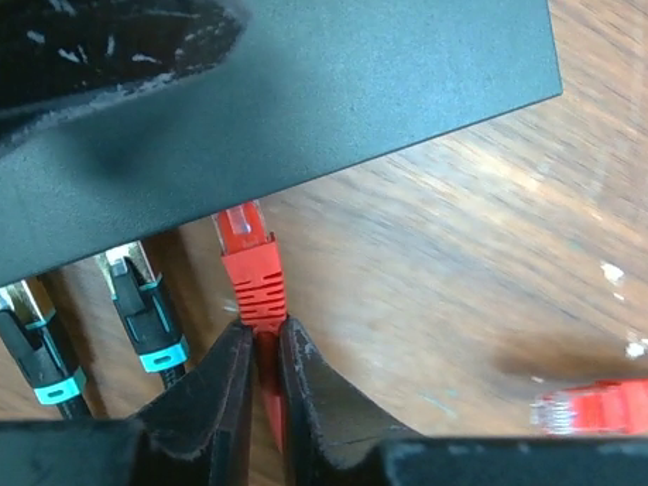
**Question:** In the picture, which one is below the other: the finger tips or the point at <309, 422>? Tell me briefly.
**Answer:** In the picture, the point at <309, 422> is below the finger tips.

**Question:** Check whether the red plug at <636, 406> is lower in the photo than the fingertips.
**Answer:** Yes.

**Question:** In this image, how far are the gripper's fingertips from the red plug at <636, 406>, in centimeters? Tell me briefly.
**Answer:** The Euclidean distance from the gripper fingertips to the red plug at <636, 406> is 10.1 centimeters.

